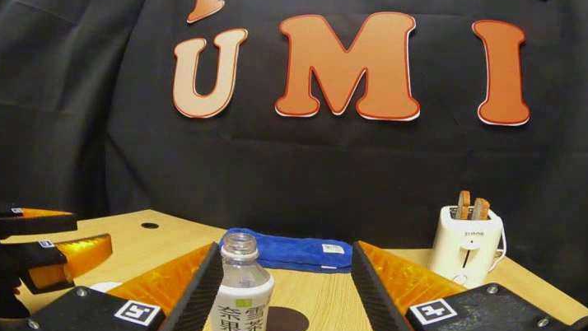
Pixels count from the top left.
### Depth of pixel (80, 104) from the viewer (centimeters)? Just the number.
70.4

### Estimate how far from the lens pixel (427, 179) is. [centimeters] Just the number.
53.3

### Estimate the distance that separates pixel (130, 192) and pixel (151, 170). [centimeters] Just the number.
15.4

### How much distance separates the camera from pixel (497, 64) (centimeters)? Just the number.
43.1

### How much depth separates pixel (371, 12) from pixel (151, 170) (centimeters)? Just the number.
24.6

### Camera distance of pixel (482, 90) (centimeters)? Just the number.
46.0

